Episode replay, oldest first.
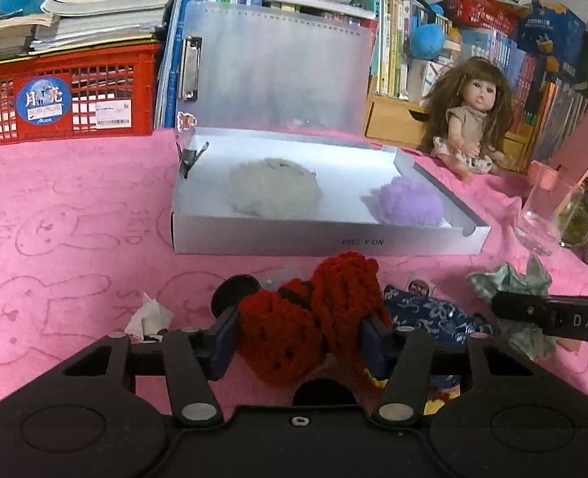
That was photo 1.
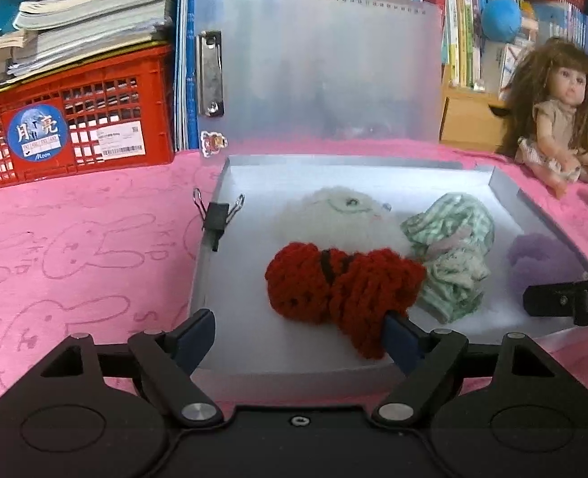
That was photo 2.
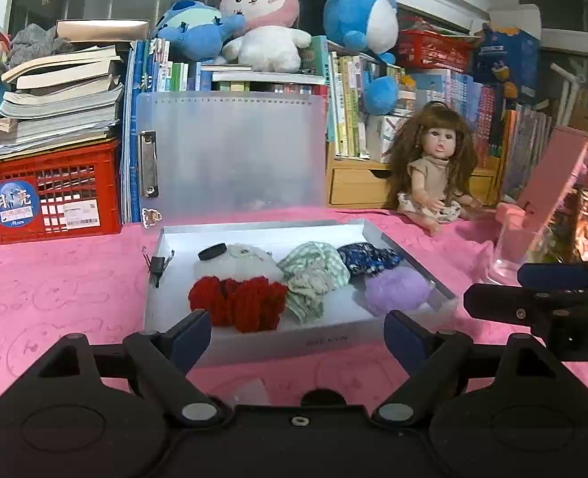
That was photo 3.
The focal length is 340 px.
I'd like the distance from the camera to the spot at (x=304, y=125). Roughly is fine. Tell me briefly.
554 mm or so.

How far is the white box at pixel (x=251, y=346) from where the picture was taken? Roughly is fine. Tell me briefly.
259 mm from the camera.

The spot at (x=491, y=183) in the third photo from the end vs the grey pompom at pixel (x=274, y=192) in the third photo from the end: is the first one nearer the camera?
No

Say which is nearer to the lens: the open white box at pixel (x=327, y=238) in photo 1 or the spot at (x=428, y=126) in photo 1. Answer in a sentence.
It's the open white box at pixel (x=327, y=238) in photo 1.

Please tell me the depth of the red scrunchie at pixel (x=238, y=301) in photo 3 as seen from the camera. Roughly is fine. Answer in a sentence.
The red scrunchie at pixel (x=238, y=301) in photo 3 sits about 281 mm away.

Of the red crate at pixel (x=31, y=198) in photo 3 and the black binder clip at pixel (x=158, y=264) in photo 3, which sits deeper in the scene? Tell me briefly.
The red crate, I'd say.

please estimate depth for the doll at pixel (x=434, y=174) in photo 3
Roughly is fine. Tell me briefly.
594 mm, roughly.

